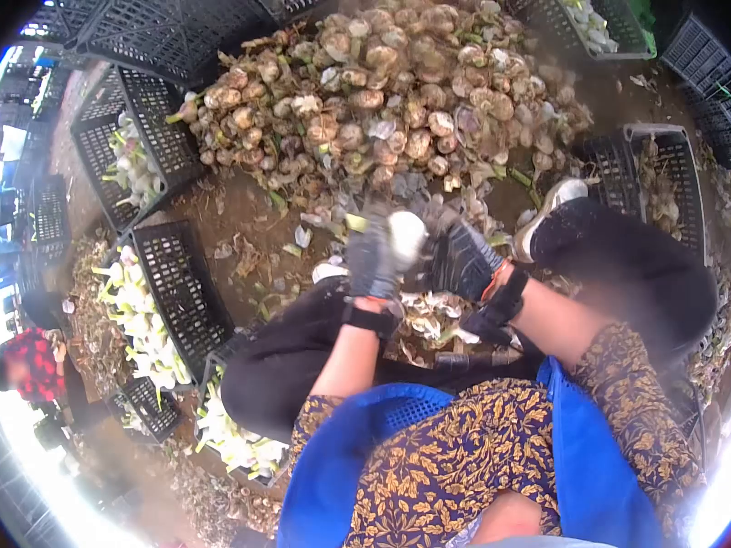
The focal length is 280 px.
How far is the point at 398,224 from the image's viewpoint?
334mm

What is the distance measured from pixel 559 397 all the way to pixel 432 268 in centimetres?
23.8

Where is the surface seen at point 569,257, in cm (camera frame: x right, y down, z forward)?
(37.9, -3.4, 42.4)

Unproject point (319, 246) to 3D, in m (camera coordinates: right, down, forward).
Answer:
(-0.107, -0.064, 0.651)

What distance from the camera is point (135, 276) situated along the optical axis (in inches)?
21.17

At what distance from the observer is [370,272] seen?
0.32 m

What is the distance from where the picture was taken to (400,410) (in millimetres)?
320

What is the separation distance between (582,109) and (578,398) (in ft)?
2.04

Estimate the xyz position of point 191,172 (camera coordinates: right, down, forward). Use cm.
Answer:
(-45.3, -26.9, 59.9)

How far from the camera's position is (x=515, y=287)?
0.28 meters

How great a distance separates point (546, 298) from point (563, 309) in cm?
2.5

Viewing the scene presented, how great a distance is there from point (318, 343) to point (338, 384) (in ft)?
0.27

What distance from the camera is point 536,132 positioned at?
1.559 ft

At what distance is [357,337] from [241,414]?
199 mm

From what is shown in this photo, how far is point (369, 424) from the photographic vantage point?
0.949 feet

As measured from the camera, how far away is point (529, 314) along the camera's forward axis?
0.28 metres

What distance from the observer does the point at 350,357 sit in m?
0.31

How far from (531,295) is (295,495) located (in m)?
0.31
